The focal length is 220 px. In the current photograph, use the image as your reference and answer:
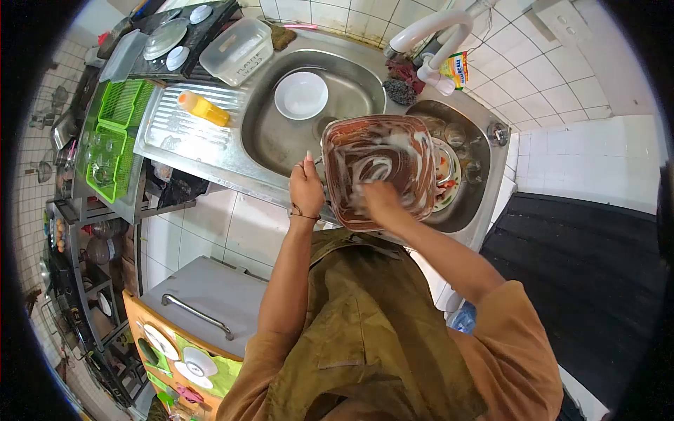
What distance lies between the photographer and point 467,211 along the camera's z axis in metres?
0.609

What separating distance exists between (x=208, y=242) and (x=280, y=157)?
1.074 metres

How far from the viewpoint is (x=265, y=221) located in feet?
4.183

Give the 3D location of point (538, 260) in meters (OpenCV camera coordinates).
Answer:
(1.253, 0.289, 0.934)

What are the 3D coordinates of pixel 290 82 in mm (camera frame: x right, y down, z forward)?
(-164, -411, 566)

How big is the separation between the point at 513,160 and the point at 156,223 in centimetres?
300.1

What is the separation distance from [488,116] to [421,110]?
23.1cm

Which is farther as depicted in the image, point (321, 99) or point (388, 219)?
point (321, 99)

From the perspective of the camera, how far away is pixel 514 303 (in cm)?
21.5

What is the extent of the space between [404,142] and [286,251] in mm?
380

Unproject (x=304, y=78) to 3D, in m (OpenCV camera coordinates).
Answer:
(-0.119, -0.421, 0.564)

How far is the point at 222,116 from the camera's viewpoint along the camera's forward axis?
17.00 inches

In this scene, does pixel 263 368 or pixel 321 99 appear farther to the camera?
pixel 321 99

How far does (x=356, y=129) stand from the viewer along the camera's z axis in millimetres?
486

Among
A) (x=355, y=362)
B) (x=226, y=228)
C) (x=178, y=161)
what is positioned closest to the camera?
(x=355, y=362)

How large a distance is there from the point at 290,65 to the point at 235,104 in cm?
20.8

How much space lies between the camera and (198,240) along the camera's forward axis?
4.220 ft

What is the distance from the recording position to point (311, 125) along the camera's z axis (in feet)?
2.046

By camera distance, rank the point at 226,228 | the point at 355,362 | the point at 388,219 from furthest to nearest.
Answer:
the point at 226,228, the point at 388,219, the point at 355,362

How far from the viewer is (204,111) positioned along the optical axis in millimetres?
354

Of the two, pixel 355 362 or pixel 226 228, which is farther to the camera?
pixel 226 228

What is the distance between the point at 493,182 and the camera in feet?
1.850

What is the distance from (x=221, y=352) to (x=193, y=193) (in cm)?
63.2
